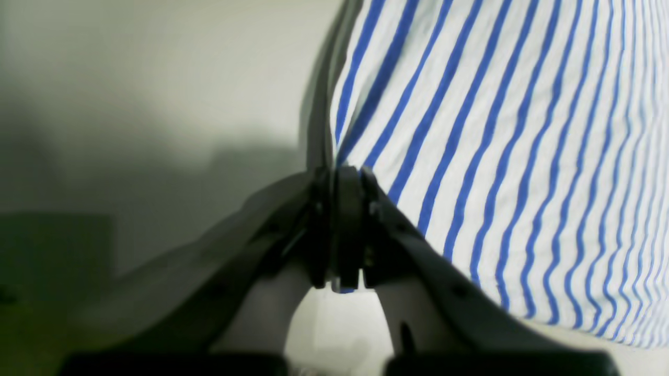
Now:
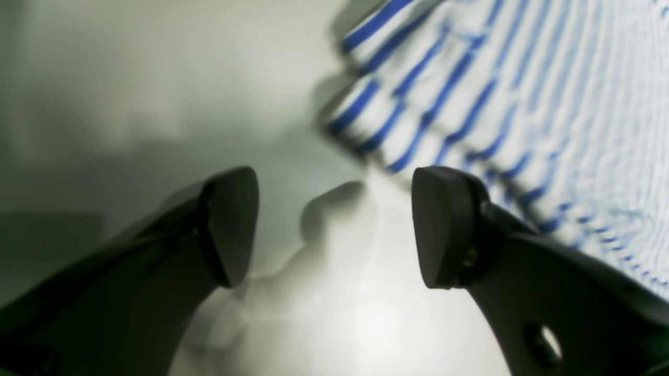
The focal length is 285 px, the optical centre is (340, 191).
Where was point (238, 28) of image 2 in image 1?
out of view
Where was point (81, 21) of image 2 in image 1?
out of view
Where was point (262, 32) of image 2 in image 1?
out of view
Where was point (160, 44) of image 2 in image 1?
out of view
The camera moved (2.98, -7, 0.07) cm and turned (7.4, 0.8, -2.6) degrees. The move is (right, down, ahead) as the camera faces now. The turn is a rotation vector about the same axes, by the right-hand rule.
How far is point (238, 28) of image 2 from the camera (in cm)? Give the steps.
In image 1: out of view, so can't triangulate
Depth by eye: about 12.5 cm
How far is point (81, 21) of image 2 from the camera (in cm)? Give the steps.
In image 1: out of view, so can't triangulate
Depth by eye: about 10.6 cm
